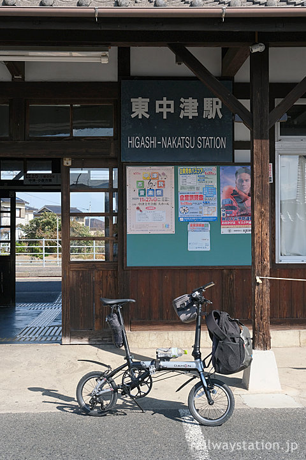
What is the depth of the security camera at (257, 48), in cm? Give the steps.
Edge pixels: (249, 49), (265, 47)
Actual span ~ 17.3 cm
Apparent span = sqrt((265 - 249)**2 + (49 - 47)**2) = 16 px
Focal length ~ 460 px
Depth = focal length * actual span / apparent span = 460 * 17.3 / 16 = 497.4 cm
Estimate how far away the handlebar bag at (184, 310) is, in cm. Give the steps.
Edge pixels: (179, 296), (192, 321)
Actual span ~ 26.1 cm
Apparent span = sqrt((192 - 179)**2 + (321 - 296)**2) = 28 px
Depth = focal length * actual span / apparent span = 460 * 26.1 / 28 = 428.8 cm
